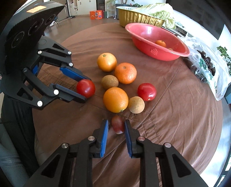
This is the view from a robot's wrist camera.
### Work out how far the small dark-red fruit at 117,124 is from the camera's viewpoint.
11.7 cm

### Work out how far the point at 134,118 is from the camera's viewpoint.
13.2 cm

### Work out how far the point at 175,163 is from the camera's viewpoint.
4.4 cm

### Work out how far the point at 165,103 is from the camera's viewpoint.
14.6 cm

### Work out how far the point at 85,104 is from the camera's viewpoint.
14.0 cm

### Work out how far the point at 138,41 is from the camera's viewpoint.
16.9 cm

